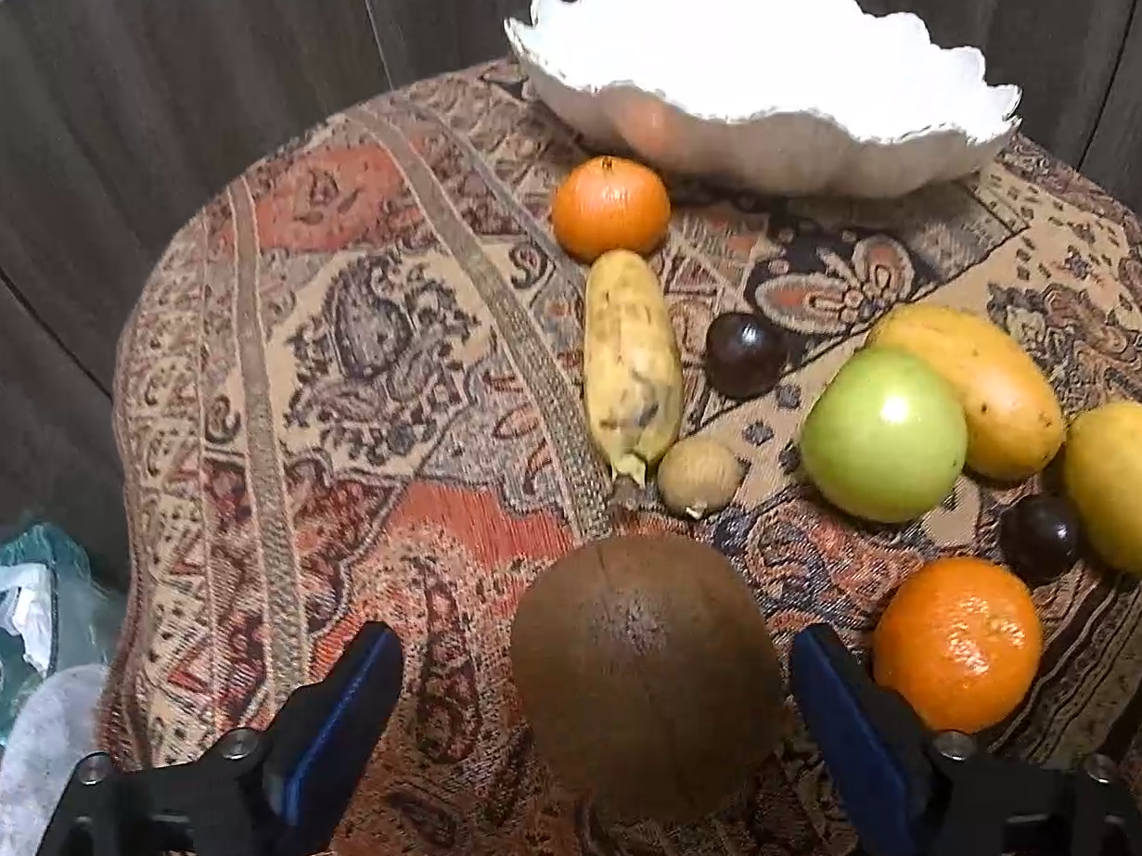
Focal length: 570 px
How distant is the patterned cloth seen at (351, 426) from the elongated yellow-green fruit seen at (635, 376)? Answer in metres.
They're about 0.101 metres apart.
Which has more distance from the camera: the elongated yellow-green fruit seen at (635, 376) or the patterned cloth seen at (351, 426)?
I think the patterned cloth.
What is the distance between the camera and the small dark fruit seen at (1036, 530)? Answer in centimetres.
It's 13.1 centimetres away.
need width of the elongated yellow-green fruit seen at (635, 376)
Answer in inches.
Roughly 1.1 inches.
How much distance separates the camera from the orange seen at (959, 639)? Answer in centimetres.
Around 10.6 centimetres.
